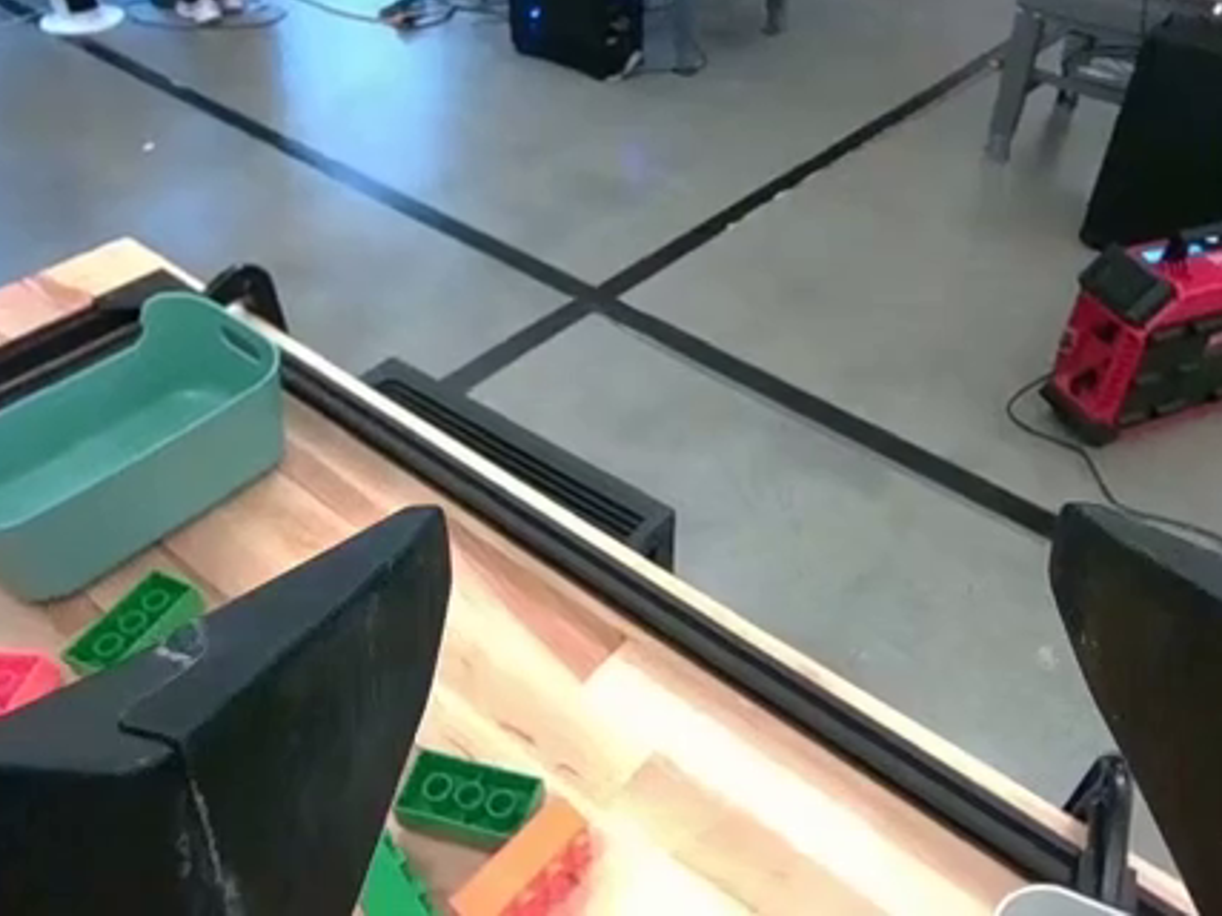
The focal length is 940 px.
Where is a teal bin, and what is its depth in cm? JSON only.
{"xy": [138, 405], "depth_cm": 65.4}
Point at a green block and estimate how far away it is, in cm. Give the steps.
Location: (470, 802)
Endpoints: (459, 839), (479, 764)
Apparent size = √((479 - 459)² + (839 - 764)²) = 78 px
Actual size ≈ 3.5 cm
Depth = focal length × actual size / apparent size = 940 × 3.5 / 78 = 42.2 cm
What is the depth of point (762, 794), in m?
0.46
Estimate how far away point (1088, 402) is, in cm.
185.7
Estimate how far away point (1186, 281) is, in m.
1.68
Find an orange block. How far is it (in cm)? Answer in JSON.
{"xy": [533, 871], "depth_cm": 40.2}
